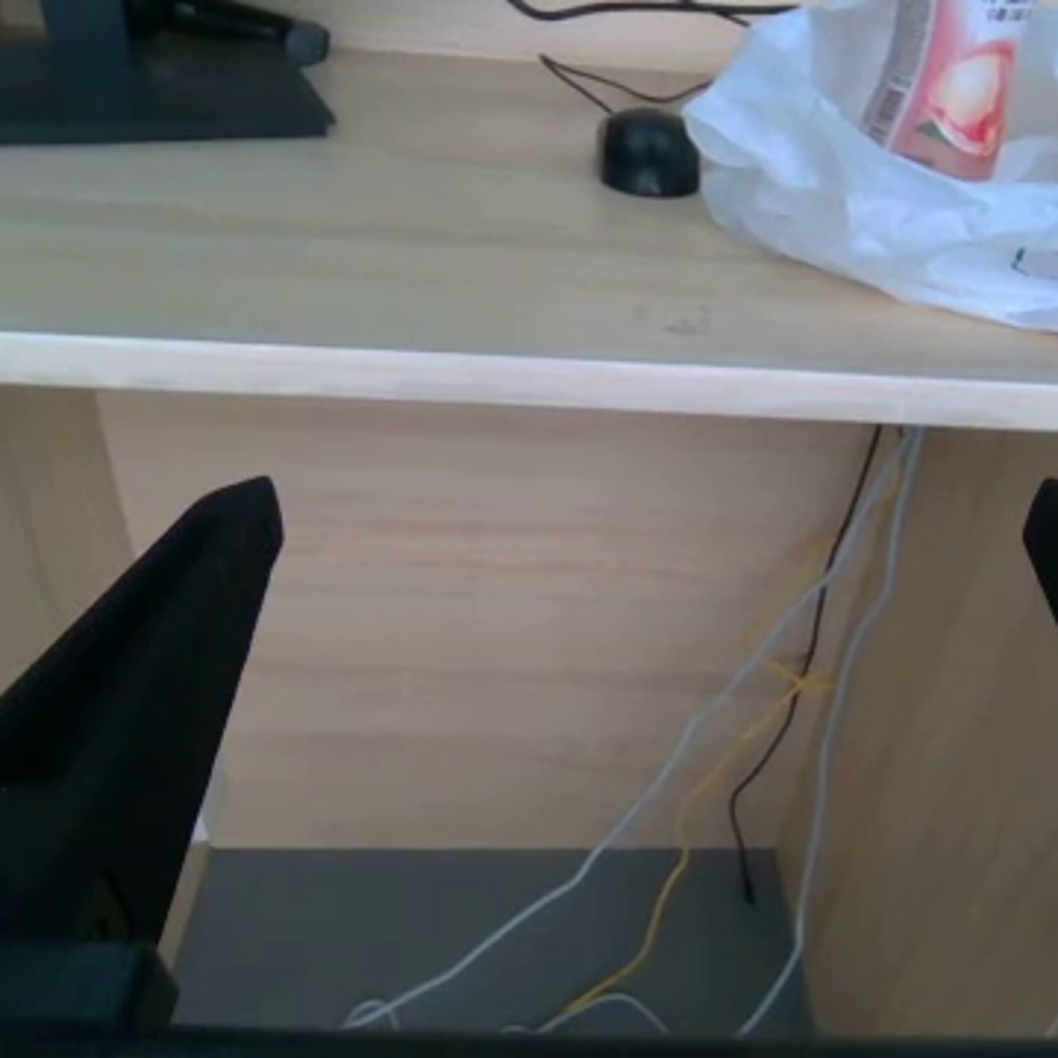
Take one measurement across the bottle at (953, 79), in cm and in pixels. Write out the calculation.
Real size ~ 5.5 cm
Edge pixels: (886, 63), (1006, 92)
Apparent size = sqrt((1006 - 886)**2 + (92 - 63)**2) = 123 px
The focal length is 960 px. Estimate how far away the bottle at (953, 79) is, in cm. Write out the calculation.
Distance = focal length * real size / apparent size = 960 * 5.5 / 123 = 42.9 cm
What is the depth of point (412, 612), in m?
1.011
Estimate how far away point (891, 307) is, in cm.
38.2
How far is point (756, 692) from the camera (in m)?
1.079
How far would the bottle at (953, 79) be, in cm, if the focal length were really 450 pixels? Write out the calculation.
Distance = focal length * real size / apparent size = 450 * 5.5 / 123 = 20.1 cm
